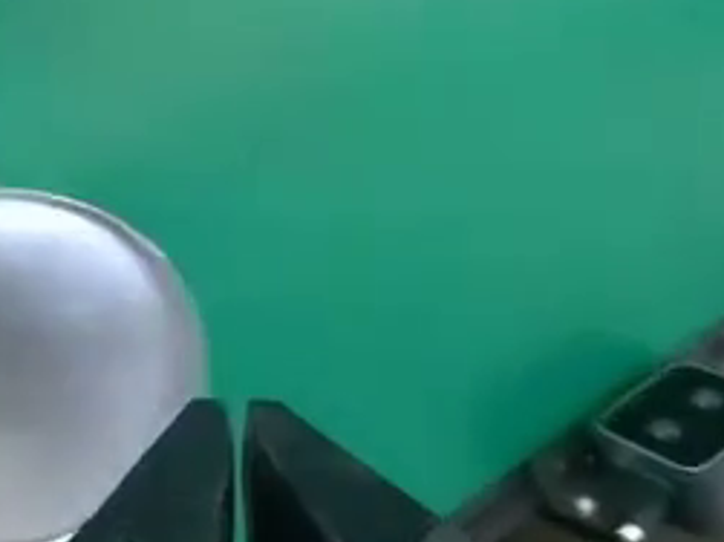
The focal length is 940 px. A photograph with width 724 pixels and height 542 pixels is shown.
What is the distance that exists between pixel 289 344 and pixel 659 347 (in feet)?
0.471

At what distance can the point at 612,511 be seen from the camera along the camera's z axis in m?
0.325

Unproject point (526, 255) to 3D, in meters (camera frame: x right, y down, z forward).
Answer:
(0.051, -0.005, 0.322)

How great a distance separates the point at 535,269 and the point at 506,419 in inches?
1.98

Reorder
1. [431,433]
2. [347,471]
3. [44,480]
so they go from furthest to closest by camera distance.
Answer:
[431,433], [44,480], [347,471]

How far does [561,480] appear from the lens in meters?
0.337

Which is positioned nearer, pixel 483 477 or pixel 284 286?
pixel 284 286

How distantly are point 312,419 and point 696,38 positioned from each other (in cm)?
18.5

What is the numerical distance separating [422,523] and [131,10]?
0.670 ft

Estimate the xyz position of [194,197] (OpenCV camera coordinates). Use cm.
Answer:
(-4.8, -2.1, 26.3)

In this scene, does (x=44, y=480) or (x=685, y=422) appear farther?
(x=685, y=422)

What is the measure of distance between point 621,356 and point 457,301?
7.3 centimetres

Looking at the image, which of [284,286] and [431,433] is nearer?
[284,286]

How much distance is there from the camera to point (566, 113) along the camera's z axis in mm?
323

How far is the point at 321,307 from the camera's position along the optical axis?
28.7 centimetres

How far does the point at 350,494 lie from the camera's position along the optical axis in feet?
0.265

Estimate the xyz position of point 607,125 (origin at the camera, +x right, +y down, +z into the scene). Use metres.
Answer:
(0.077, -0.048, 0.332)

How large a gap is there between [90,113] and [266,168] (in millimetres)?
54

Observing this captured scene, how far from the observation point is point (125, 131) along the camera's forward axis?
25.0 centimetres

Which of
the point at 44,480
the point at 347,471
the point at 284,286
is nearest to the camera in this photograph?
the point at 347,471

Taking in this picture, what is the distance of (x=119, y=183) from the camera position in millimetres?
251

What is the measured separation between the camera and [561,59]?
31.9cm

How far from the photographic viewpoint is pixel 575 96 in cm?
32.4
